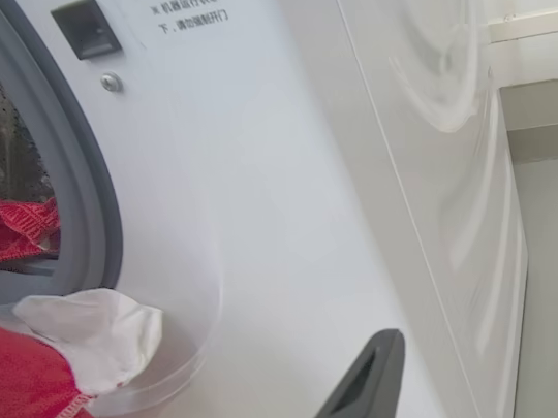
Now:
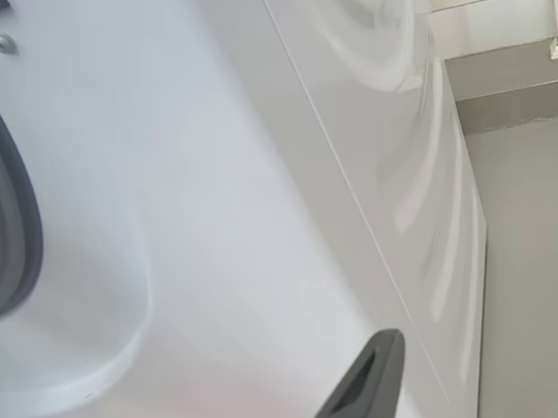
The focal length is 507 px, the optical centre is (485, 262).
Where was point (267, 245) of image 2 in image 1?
[334, 280]
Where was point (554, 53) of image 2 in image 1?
out of view
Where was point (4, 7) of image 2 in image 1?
[116, 50]
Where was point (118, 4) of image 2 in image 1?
[227, 57]
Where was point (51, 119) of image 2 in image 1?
[146, 150]
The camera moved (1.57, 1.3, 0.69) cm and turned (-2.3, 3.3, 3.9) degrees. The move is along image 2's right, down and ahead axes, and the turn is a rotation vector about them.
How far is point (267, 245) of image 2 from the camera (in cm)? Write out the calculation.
Same point in image 1: (334, 280)
Lens distortion: small
Corrected for the turn = (334, 280) rotated by (2.3, -3.3, -3.9) degrees = (303, 271)
Shift in x = 303 - 267 = 36 px
Pixels from centre = 303 - 485 = -182 px
Depth = (focal length * move right - pixels from centre * move ahead) / shift = (507 * 1.57 - (-182) * 0.69) / 36 = (795.99 - (-125.58)) / 36 = 921.57 / 36 = 25.6 cm
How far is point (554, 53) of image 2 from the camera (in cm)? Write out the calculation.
Same point in image 1: out of view, so can't triangulate
Estimated depth ≈ 98.4 cm
